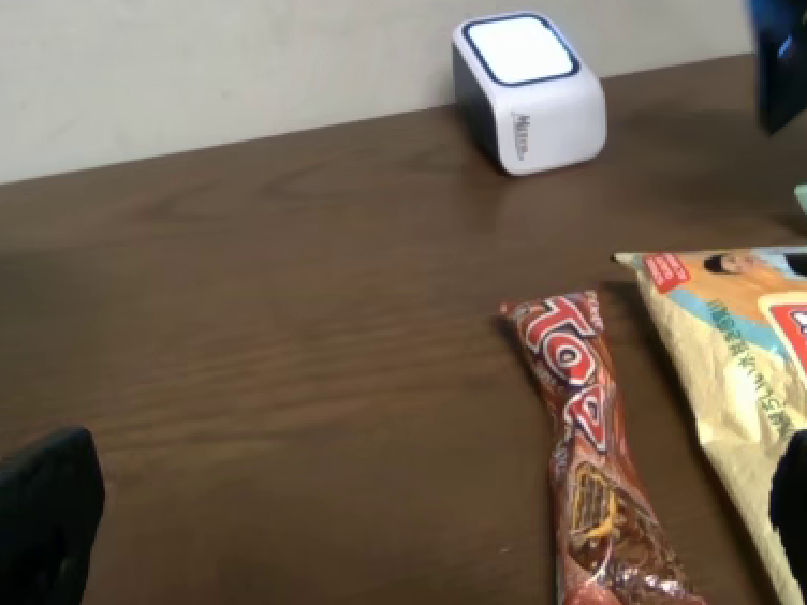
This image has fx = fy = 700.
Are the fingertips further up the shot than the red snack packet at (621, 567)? Yes.
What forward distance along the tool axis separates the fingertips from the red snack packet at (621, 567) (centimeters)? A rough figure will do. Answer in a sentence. Measured along the approach axis, the fingertips are short of the red snack packet at (621, 567) by 9 centimeters.
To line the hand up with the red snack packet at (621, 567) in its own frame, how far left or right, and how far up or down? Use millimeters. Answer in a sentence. In gripper coordinates, pointing the fingers straight at the red snack packet at (621, 567) calls for a shift of 64 millimeters to the right and 136 millimeters down.
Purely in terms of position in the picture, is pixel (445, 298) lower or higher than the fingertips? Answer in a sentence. In the picture, pixel (445, 298) appears higher than the fingertips.
